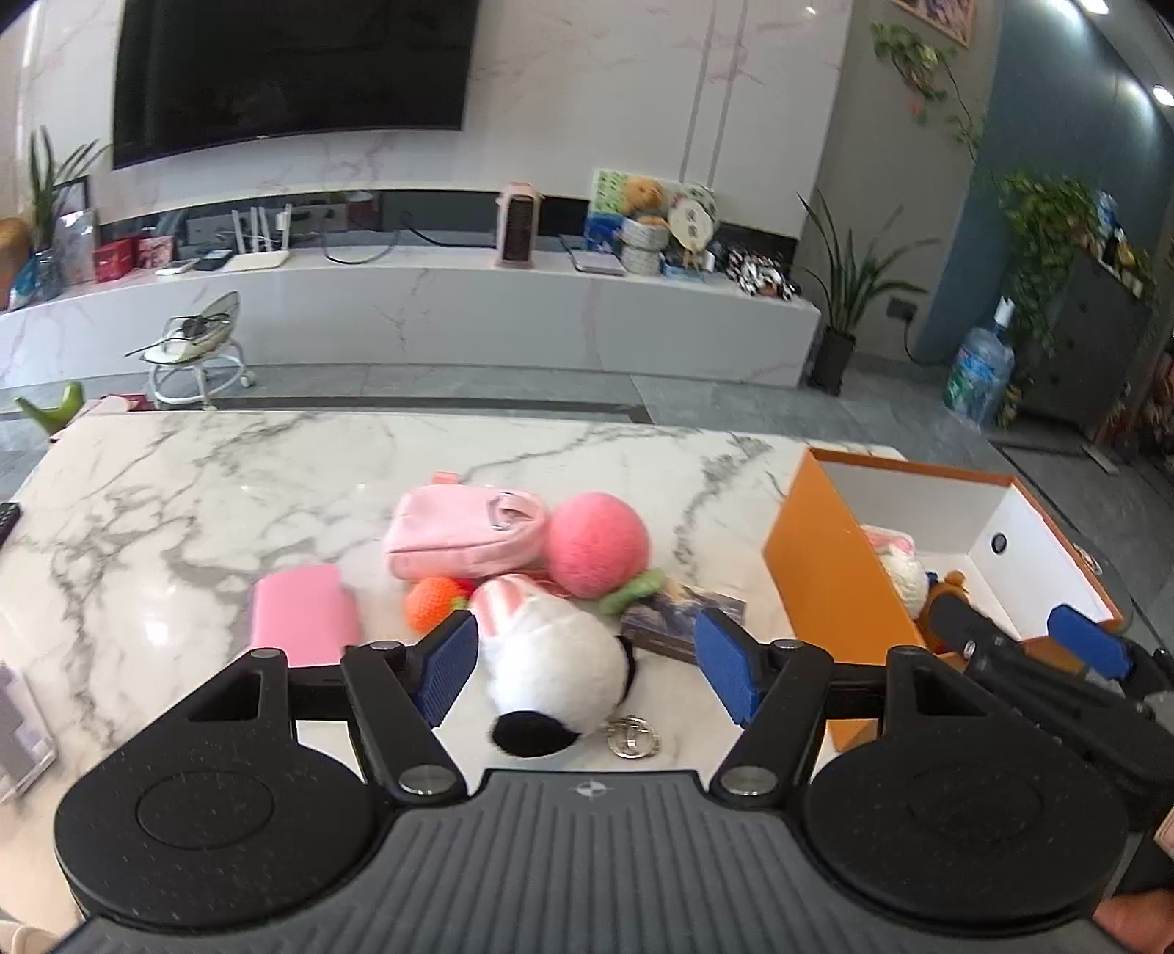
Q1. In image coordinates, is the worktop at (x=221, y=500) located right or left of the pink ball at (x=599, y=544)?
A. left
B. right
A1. A. left

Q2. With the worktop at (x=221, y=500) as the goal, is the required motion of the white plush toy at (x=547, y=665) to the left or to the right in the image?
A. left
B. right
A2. A. left

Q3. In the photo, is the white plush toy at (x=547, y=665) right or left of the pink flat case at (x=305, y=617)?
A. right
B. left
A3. A. right

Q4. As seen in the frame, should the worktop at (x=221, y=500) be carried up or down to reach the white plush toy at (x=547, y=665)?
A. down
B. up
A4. A. down

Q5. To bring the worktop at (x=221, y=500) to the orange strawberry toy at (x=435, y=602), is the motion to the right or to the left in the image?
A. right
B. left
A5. A. right

